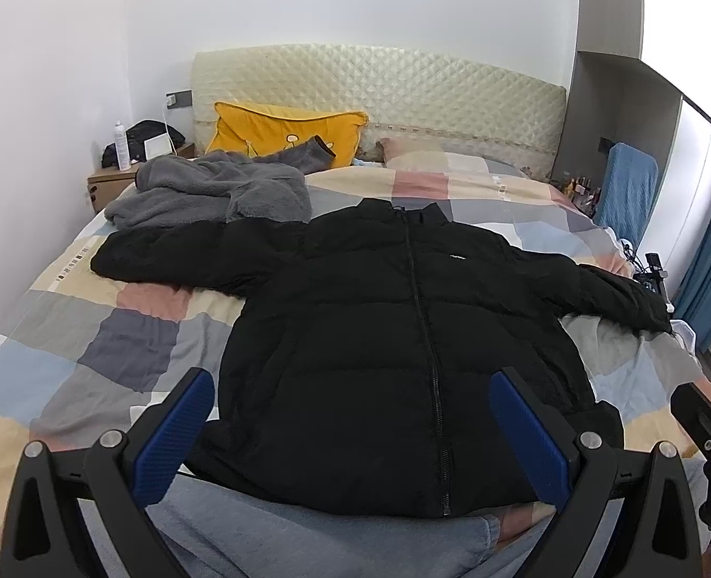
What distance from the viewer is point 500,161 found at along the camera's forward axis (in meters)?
1.227

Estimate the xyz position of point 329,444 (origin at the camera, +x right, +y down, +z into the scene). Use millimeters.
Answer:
(-25, 155, 297)

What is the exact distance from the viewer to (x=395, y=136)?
50.47 inches

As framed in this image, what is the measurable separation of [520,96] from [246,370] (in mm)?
1507

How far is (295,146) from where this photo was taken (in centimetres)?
109.6

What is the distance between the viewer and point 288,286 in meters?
0.548

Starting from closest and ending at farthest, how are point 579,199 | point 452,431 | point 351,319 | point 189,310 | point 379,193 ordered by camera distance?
point 452,431, point 351,319, point 189,310, point 379,193, point 579,199

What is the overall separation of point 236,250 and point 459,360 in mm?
434

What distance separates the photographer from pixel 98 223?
2.424ft

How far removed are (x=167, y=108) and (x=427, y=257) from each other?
5.053 feet

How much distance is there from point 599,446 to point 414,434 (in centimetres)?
26.7

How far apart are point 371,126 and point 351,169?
430 mm

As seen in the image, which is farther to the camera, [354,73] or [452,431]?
[354,73]

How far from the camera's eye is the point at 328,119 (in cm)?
114.3

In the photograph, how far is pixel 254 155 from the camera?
3.648 feet

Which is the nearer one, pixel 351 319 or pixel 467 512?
pixel 467 512

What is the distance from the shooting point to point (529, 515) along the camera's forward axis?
0.277 meters

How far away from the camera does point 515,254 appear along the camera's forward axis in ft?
2.211

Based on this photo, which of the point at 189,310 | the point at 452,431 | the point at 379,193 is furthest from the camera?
the point at 379,193

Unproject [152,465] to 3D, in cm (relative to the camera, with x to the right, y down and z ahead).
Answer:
(-5.3, 4.7, 6.4)

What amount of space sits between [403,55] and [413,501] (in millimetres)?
1438

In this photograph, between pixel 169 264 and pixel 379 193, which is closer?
pixel 169 264

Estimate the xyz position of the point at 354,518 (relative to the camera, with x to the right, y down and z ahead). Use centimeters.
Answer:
(0.0, 23.4, 27.0)
